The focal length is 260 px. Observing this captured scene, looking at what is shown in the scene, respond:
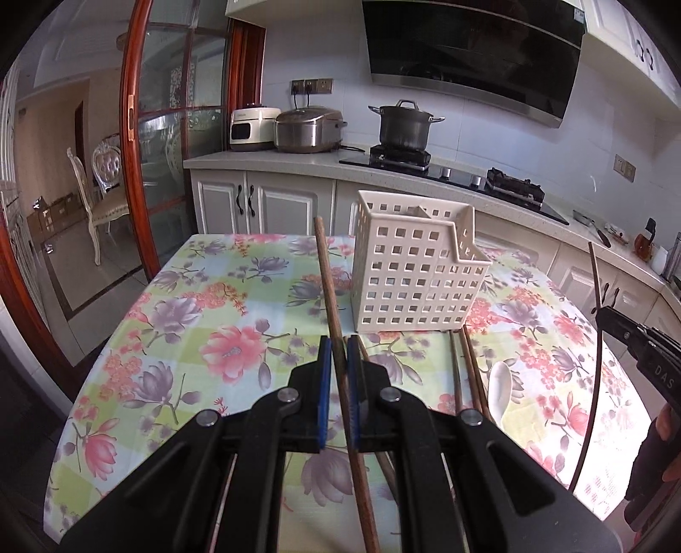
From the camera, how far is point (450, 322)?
305 mm

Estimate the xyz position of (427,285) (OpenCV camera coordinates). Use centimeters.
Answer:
(9.3, 0.6, 27.0)

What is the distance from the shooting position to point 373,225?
0.23 metres

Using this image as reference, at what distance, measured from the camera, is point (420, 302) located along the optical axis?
0.926 feet

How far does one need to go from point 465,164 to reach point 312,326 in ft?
3.85

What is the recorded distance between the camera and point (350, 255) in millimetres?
472

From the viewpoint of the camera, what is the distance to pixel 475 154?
1.03 m

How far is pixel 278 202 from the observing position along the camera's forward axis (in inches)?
36.54

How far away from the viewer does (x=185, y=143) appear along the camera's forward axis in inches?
43.60

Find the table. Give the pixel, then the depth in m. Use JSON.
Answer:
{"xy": [170, 298], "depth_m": 0.328}

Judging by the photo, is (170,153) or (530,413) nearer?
(530,413)

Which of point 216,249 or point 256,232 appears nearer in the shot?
point 216,249

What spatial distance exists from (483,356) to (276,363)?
0.25 m

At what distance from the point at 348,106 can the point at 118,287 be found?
1953mm

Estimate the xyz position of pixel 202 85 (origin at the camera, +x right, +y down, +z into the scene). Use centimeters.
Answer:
(-76.1, -108.3, 101.4)

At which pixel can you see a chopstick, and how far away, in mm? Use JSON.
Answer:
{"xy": [330, 289], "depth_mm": 159}

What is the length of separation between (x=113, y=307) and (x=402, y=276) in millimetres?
1859

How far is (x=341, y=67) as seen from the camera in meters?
1.04

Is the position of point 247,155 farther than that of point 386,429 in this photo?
Yes
